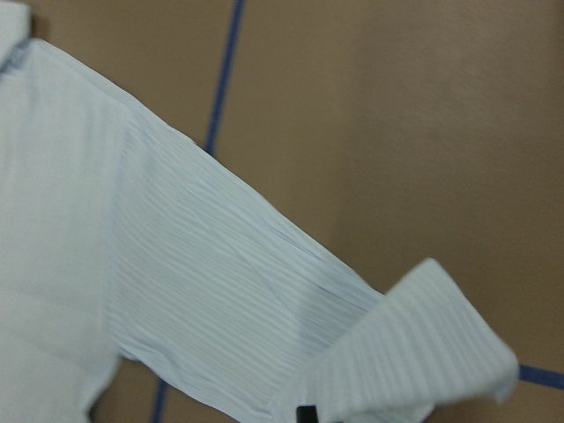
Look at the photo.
1. what depth is pixel (x=34, y=169) at
approximately 0.40 m
2. Less than 0.2 m from the camera: is that where pixel (x=56, y=256) is?
no
3. How far is it from pixel (x=356, y=238) over to pixel (x=379, y=122)?
approximately 0.09 m
4. Depth estimate for pixel (x=463, y=210), please.
approximately 0.29 m
5. How far is pixel (x=408, y=262) away from pixel (x=463, y=210)?
approximately 0.05 m
6. Give me the depth of pixel (x=364, y=308).
approximately 0.29 m
